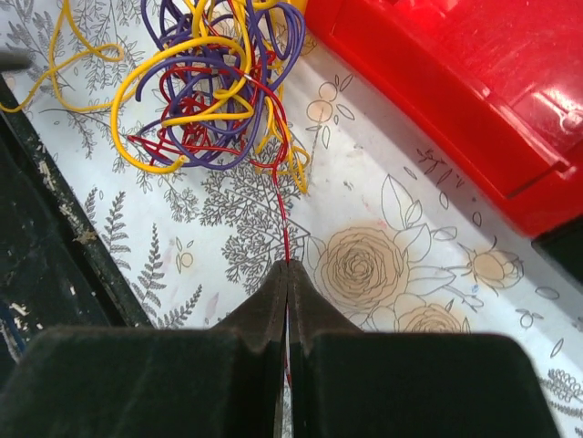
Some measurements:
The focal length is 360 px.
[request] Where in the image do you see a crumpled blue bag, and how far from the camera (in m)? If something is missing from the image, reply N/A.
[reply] N/A
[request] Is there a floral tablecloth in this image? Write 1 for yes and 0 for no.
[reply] 1
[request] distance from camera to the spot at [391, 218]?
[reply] 0.16 m
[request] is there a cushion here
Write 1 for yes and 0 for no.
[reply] 0
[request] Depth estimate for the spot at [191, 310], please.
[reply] 0.19 m
